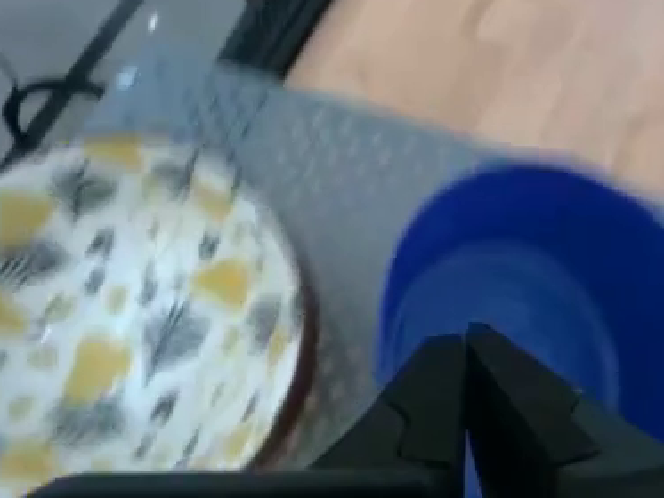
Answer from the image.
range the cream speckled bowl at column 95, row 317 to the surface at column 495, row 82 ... 324 mm
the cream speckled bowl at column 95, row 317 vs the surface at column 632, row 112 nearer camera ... the cream speckled bowl at column 95, row 317
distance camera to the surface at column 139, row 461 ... 197 mm
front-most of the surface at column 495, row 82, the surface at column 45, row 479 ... the surface at column 45, row 479
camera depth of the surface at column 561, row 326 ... 205 mm
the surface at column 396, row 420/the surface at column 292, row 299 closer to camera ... the surface at column 396, row 420
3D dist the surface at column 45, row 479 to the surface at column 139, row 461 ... 27 mm
